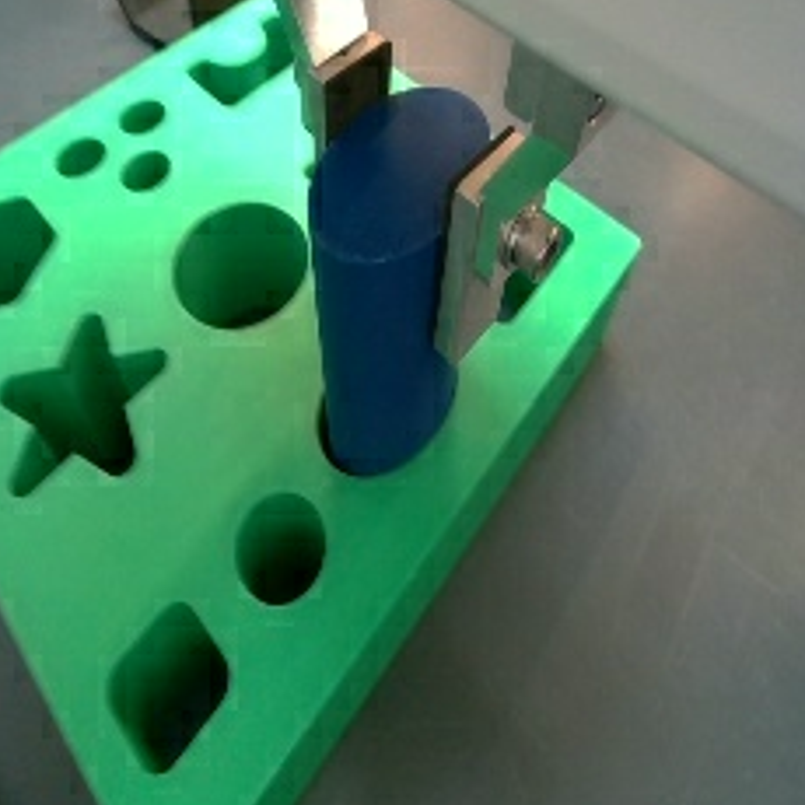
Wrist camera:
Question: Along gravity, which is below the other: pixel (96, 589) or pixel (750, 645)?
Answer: pixel (750, 645)

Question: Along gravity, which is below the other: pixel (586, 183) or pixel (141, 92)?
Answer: pixel (586, 183)

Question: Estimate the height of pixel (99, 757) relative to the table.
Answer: ~0.050m

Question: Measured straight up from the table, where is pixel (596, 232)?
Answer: ~0.049m

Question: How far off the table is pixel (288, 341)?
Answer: ~0.050m

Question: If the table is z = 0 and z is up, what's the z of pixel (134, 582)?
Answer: ~0.050m

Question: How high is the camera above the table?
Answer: ~0.197m

